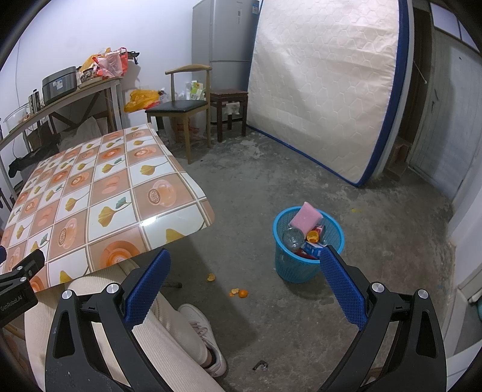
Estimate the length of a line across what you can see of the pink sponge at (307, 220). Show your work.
Real span: about 7.3 cm
Edges: (297, 212), (315, 226)
Span in pixels = sqrt((315 - 297)^2 + (226 - 212)^2) = 23 px
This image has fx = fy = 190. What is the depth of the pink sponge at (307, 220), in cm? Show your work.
Depth = focal length * real span / span in pixels = 190 * 7.3 / 23 = 60.3 cm
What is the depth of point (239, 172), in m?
1.248
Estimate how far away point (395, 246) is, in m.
0.804
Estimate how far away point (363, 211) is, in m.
1.023
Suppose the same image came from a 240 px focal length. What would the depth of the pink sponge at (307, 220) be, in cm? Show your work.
Depth = focal length * real span / span in pixels = 240 * 7.3 / 23 = 76.2 cm
